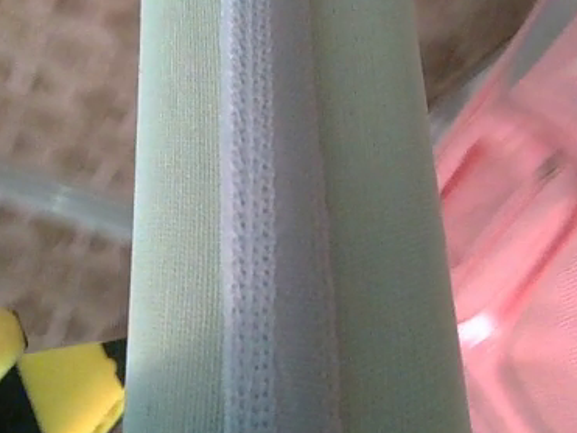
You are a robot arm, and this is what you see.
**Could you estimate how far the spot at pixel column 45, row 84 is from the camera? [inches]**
Approximately 28.1 in.

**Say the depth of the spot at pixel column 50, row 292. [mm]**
It's roughly 849 mm from the lens.

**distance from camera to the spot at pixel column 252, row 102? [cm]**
6.6 cm.

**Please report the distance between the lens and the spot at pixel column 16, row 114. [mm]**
Close to 765 mm.

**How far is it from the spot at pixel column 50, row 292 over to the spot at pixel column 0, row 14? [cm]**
I get 38.7 cm.

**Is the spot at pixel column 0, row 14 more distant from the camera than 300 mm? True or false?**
true

